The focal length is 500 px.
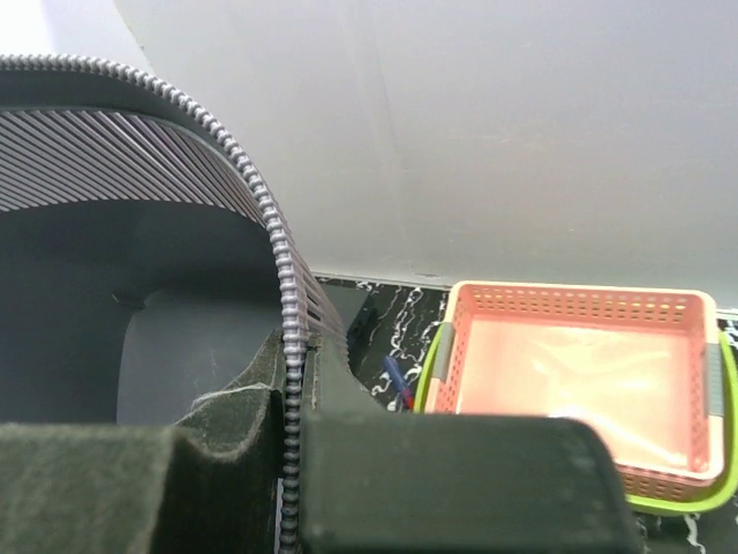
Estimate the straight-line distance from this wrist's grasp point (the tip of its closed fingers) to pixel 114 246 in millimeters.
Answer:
142

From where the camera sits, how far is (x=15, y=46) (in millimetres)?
761

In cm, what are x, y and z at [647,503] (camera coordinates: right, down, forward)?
(28.4, 23.3, 53.1)

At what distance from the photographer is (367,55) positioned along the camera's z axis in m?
0.700

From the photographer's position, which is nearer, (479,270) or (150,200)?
(150,200)

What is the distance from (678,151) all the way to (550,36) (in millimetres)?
211

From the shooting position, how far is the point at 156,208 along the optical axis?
21.1 cm

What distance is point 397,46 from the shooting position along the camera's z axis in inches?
26.56

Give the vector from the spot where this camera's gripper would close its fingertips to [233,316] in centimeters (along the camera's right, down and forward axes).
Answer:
(-5.4, 0.3, 12.2)

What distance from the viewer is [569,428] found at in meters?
0.034

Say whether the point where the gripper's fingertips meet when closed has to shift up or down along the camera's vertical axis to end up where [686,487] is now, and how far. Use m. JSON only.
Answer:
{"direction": "down", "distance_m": 0.190}

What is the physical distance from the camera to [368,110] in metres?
0.762

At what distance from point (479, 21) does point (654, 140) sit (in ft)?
0.843

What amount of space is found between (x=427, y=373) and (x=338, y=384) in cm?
60.9

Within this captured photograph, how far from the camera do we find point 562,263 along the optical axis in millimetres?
824

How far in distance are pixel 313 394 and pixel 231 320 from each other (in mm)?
189

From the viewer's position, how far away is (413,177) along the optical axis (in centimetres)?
82.0

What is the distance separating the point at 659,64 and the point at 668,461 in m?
0.441

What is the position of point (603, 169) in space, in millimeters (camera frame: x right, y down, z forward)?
(308, -142, 686)

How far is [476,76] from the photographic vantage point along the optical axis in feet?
2.174

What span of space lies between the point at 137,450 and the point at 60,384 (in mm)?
284

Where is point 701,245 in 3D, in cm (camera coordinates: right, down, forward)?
(44.7, -4.2, 70.8)

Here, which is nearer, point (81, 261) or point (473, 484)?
point (473, 484)

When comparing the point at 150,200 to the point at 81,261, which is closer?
the point at 150,200

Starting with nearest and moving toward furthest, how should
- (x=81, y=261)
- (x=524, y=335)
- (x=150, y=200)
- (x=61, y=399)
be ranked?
1. (x=150, y=200)
2. (x=81, y=261)
3. (x=61, y=399)
4. (x=524, y=335)

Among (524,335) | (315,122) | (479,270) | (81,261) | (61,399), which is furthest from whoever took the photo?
(479,270)

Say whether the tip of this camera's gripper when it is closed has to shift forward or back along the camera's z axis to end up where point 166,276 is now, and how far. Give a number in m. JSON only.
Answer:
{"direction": "forward", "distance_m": 0.116}
